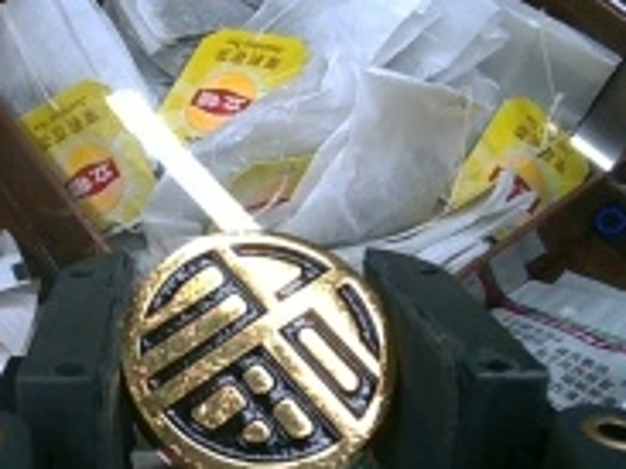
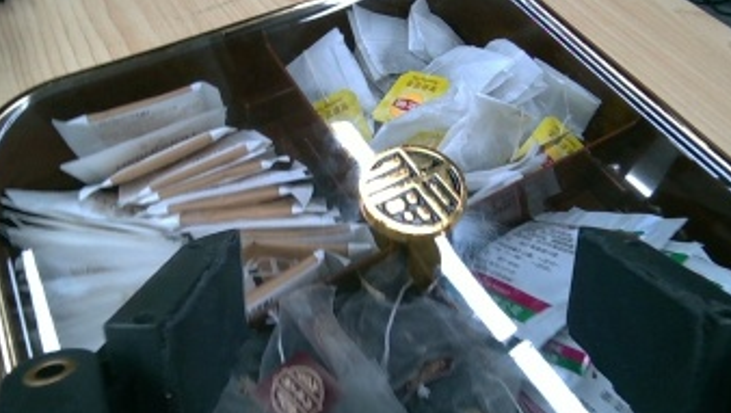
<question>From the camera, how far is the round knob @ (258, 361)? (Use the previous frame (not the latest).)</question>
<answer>8.5 centimeters</answer>
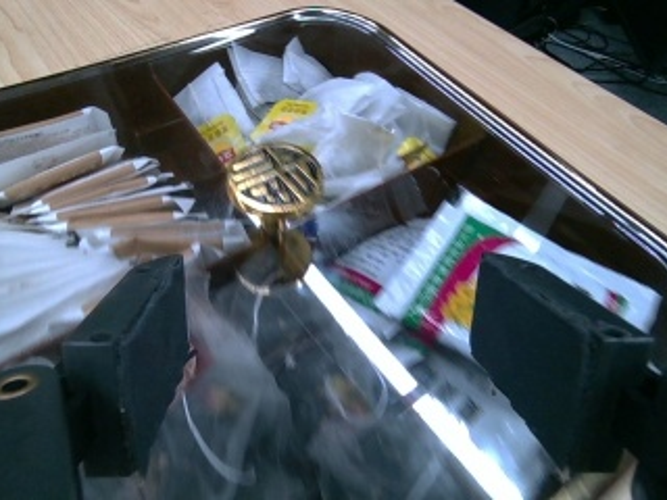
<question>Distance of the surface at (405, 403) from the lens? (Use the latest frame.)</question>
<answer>14.5 centimeters</answer>
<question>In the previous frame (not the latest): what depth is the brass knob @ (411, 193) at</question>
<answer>14.3 centimeters</answer>
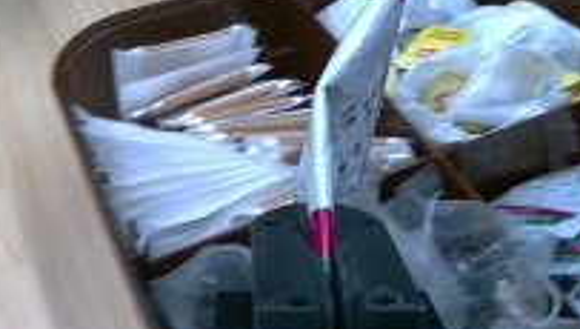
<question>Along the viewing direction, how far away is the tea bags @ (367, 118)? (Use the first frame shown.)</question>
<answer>15.3 centimeters</answer>
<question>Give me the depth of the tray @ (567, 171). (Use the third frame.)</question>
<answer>20.6 centimeters</answer>
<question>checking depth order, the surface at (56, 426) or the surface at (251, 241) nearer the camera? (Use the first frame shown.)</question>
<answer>the surface at (56, 426)</answer>
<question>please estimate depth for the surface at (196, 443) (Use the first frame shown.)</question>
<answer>8.0 centimeters</answer>
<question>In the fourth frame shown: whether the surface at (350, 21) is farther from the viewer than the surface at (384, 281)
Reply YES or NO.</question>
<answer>YES</answer>
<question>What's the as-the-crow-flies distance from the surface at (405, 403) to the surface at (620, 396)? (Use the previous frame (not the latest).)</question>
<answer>8.1 centimeters</answer>
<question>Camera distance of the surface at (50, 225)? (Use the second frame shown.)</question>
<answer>16.7 centimeters</answer>
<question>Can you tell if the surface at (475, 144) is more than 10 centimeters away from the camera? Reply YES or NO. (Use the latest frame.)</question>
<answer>YES</answer>
